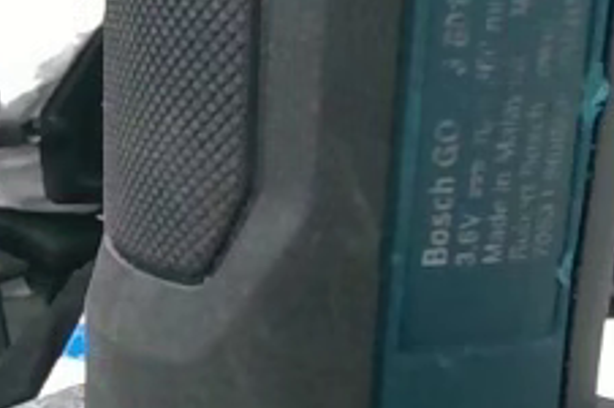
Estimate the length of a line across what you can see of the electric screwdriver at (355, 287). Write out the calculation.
Actual span ≈ 3.4 cm
Endpoints: (97, 279), (604, 295)
Span in pixels = √((604 − 97)² + (295 − 279)²) = 507 px
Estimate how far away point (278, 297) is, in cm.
6.4
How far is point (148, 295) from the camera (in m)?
0.07
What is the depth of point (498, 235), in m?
0.06
